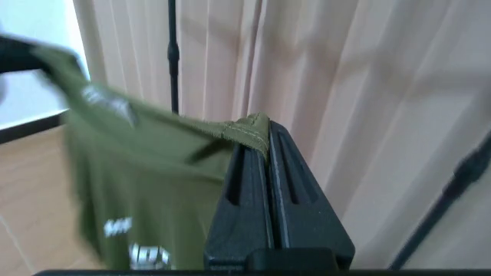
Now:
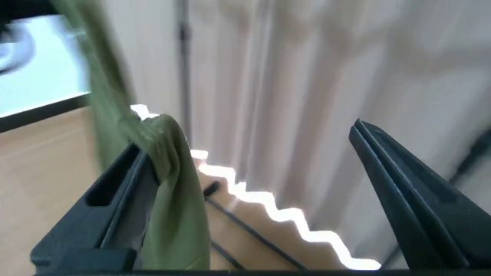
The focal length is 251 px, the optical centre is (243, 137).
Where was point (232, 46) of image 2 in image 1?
[221, 68]
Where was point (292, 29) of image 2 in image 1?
[282, 52]
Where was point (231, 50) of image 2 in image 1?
[220, 72]
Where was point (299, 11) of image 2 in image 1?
[288, 34]
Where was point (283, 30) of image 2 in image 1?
[272, 52]
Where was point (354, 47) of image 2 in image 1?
[344, 69]
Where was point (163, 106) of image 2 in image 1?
hidden
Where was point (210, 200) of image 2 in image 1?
hidden
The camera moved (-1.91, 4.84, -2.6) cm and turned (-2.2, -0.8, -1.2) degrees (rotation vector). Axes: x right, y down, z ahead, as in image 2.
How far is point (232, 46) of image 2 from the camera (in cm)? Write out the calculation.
Same point in image 1: (221, 68)
Lens distortion: small
Without the rotation = (221, 68) rotated by (2.2, 0.8, 1.2) degrees = (226, 57)
Parallax in y = 57 - 46 = 11 px
Pixels from centre = 57 - 137 = -80 px
Depth = (focal length · move down - pixels from centre · move ahead) / parallax = (251 · 4.84 - (-80) · (-2.6)) / 11 = (1214.84 - 208) / 11 = 1006.84 / 11 = 91.5 cm
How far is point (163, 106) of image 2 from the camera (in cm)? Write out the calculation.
Same point in image 1: hidden, so can't triangulate
Depth by eye ≈ 136.2 cm
